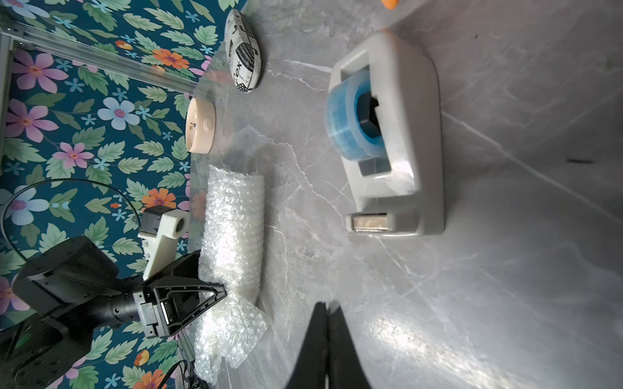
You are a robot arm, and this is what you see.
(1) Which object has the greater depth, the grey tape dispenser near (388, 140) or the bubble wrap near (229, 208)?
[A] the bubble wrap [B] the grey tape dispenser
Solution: A
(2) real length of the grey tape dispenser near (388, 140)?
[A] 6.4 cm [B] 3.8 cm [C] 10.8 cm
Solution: C
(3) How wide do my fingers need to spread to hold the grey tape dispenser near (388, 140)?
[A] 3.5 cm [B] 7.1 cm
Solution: B
